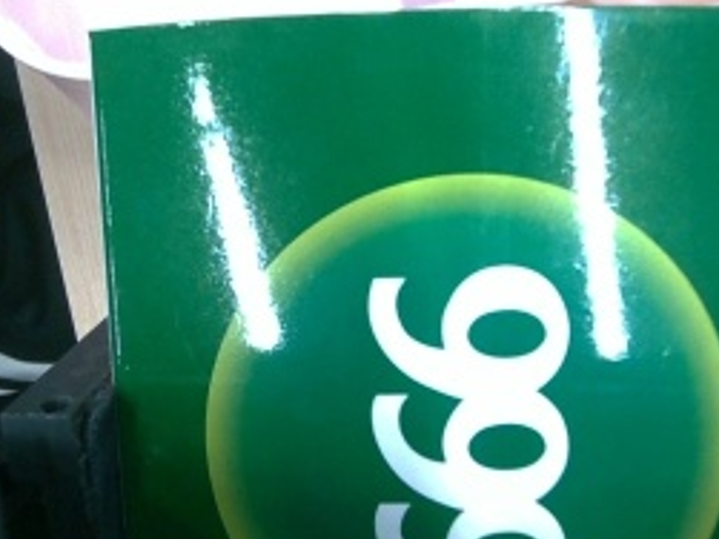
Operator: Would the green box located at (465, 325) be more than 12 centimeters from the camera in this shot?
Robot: nope
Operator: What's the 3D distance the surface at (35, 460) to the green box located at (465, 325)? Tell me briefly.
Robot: roughly 4.7 centimeters
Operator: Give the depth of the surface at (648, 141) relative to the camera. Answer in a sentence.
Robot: It's roughly 6.3 centimeters from the lens.
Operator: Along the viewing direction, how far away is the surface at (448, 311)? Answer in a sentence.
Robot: The camera is 6.6 centimeters from the surface at (448, 311).
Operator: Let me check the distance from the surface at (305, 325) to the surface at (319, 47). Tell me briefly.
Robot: 2.9 centimeters or so.
